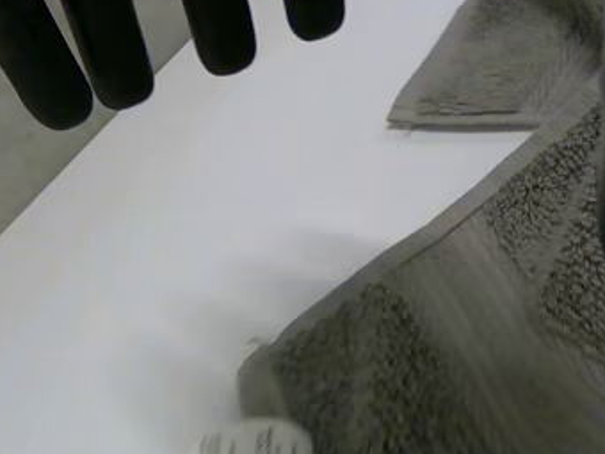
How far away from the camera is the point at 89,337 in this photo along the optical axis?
0.35 m

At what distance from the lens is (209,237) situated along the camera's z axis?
13.59 inches

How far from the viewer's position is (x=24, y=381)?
35.3cm

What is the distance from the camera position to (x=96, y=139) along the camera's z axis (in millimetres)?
574

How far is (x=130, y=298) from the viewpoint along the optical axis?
1.147 ft

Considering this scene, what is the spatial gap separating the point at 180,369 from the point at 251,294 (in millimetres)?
42

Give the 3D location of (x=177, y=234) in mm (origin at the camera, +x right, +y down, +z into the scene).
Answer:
(-66, 4, 369)

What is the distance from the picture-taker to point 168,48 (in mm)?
616

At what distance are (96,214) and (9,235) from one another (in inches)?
4.67

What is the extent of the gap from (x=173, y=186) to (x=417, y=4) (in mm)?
175

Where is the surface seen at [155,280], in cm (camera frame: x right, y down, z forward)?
(-7.3, 2.6, 34.8)

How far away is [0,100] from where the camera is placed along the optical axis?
54.0 centimetres

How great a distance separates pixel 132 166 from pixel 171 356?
217mm

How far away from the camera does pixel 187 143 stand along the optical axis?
44.7cm

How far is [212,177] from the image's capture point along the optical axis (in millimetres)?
391

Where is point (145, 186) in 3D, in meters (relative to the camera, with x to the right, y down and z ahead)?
(-0.099, -0.026, 0.439)
